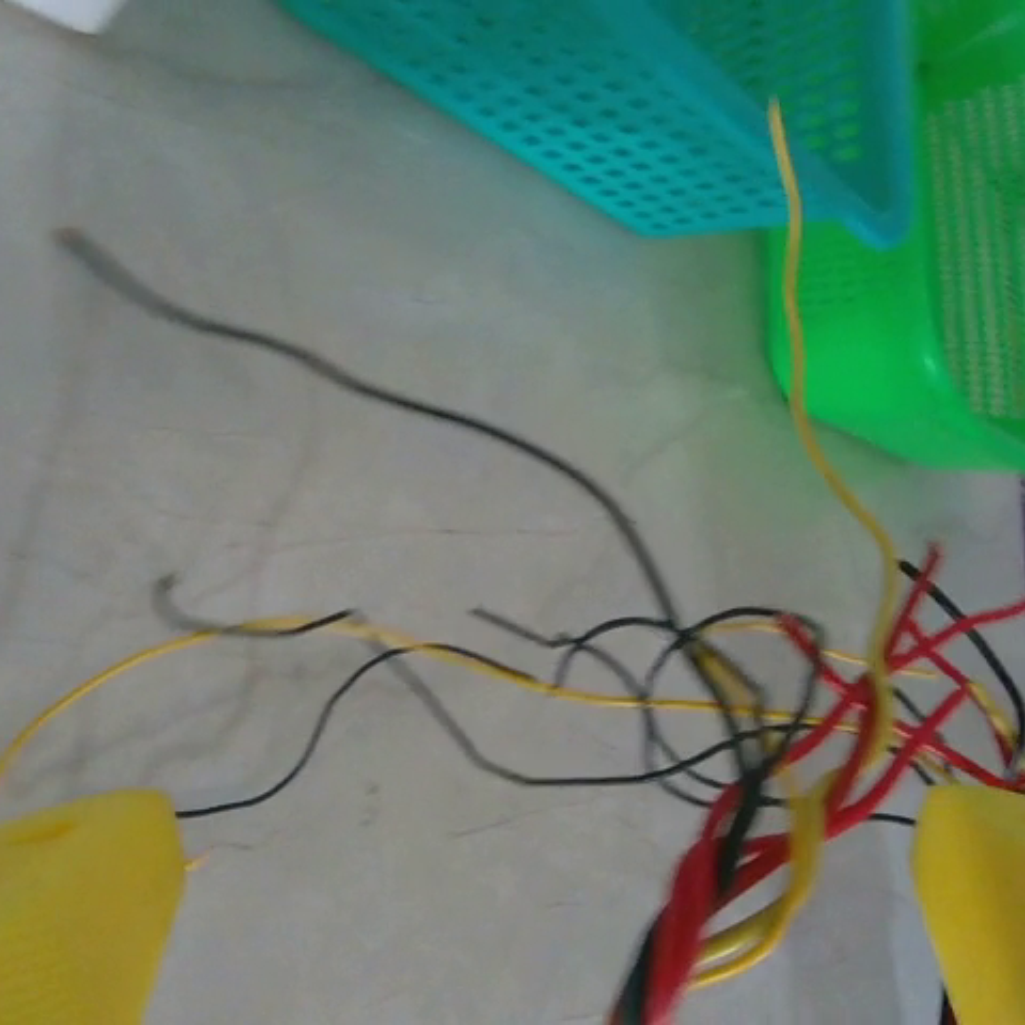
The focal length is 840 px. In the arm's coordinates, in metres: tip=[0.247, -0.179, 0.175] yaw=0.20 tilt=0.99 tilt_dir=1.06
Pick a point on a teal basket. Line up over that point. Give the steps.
Teal basket: pixel (633, 101)
Where the gripper would land: (85, 772)
Offset right in the picture ≈ 0.111 m
Offset up in the picture ≈ 0.202 m
Picture right, in the arm's axes = (cos(yaw), sin(yaw)) = (cos(0.20), sin(0.20)) = (0.980, 0.199)
Picture up, in the arm's axes = (-sin(yaw), cos(yaw)) = (-0.199, 0.980)
Move = offset right × picture right + offset up × picture up = 0.111 × (0.980, 0.199) + 0.202 × (-0.199, 0.980) = (0.069, 0.220) m
New position = tip + move = (0.247, -0.179) + (0.069, 0.220) = (0.316, 0.041) m
Length of the move = √(0.069² + 0.220²) = 0.231 m
Lined up before the move (within 0.02 m)? 0.231 ≥ 0.02, so no
